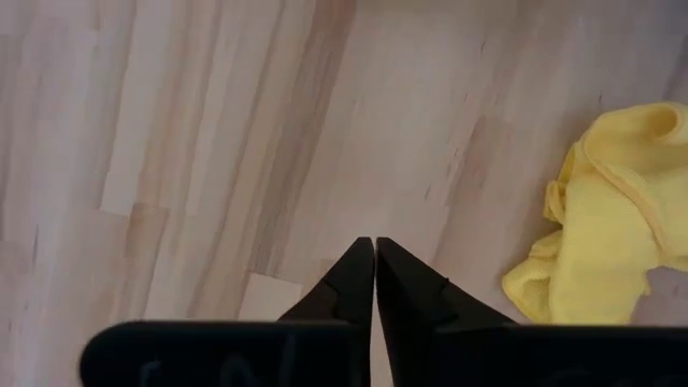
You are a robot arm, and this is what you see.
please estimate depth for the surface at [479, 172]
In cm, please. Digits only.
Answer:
27.0
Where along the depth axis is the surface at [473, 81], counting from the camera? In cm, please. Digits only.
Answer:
26.0
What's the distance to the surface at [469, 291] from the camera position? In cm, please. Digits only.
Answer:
28.3
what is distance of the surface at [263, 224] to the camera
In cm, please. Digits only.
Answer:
26.5
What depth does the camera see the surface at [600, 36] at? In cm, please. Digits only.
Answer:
26.0
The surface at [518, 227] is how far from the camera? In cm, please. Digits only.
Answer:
27.8
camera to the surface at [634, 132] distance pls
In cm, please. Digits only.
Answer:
24.3
